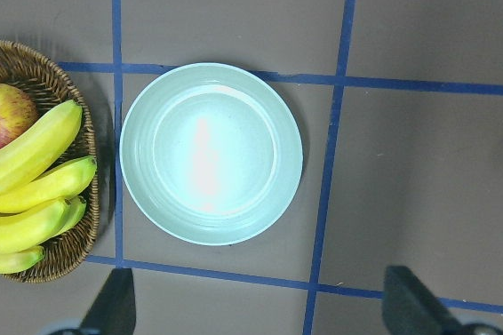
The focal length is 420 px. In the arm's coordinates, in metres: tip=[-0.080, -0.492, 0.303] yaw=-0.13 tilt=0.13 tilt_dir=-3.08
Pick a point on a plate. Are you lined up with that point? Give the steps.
Plate: pixel (210, 145)
Going straight down, the gripper lands at: (281, 148)
Error right in the picture ≈ -0.077 m
Error up in the picture ≈ 0.002 m
Picture right, in the arm's axes = (cos(yaw), sin(yaw)) = (cos(-0.13), sin(-0.13)) = (0.992, -0.130)
Picture up, in the arm's axes = (-sin(yaw), cos(yaw)) = (0.130, 0.992)
Move = error right × picture right + error up × picture up = -0.077 × (0.992, -0.130) + 0.002 × (0.130, 0.992) = (-0.076, 0.012) m
Goal = tip + move = (-0.080, -0.492) + (-0.076, 0.012) = (-0.156, -0.480) m
Distance to move = √((-0.076)² + 0.012²) = 0.077 m
Lined up (within 0.02 m)? 0.077 ≥ 0.02, so no
